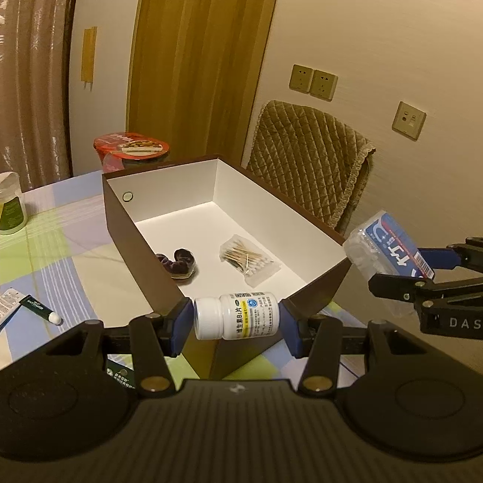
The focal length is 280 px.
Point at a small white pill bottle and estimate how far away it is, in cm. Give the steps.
Pixel: (249, 314)
Edge pixels: (234, 293), (238, 339)
Size in the image = sqrt((238 - 234)^2 + (339 - 293)^2) = 46 px
Real size: about 2.5 cm
Depth = focal length * real size / size in the image = 280 * 2.5 / 46 = 15.2 cm
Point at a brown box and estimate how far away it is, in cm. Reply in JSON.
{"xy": [191, 205], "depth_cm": 57.4}
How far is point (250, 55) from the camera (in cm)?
80.6
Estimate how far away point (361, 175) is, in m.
0.743
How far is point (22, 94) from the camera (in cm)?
89.6
